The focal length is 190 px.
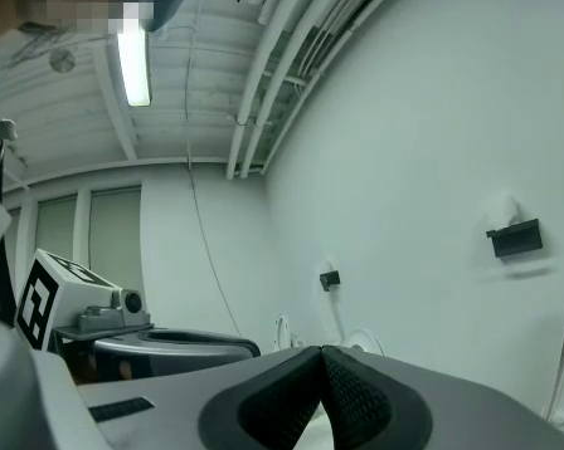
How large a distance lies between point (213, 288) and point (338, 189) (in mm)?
1678

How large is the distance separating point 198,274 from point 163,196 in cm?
104.2

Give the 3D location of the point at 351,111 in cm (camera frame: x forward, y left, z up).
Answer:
(108.1, -40.5, 73.1)

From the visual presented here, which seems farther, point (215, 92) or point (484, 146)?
point (215, 92)

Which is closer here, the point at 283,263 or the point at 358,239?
the point at 358,239

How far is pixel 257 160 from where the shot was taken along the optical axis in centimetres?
255.1

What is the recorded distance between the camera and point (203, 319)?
1.885 m

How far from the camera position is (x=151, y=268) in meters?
1.926

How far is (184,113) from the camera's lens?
185.9cm

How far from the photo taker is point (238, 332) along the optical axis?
192.9cm

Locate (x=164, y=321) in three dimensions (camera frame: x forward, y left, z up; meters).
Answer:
(1.763, 1.287, -0.954)

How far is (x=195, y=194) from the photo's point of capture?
92.84 inches

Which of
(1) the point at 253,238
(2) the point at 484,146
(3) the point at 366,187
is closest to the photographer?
(2) the point at 484,146

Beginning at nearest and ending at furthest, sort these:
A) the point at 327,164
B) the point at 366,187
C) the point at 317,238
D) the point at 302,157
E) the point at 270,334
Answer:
the point at 366,187 → the point at 327,164 → the point at 317,238 → the point at 302,157 → the point at 270,334

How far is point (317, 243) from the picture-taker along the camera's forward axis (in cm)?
150.8

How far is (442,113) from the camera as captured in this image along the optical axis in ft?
1.895

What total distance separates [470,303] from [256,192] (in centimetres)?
245.1

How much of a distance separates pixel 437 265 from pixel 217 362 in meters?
0.876

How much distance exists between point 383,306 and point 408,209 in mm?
554

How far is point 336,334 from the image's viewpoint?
122.3 cm

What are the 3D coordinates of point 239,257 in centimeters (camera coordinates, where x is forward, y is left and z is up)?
(222.6, 49.8, -36.5)

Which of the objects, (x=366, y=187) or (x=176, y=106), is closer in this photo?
(x=366, y=187)

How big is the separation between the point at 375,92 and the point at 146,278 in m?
2.543
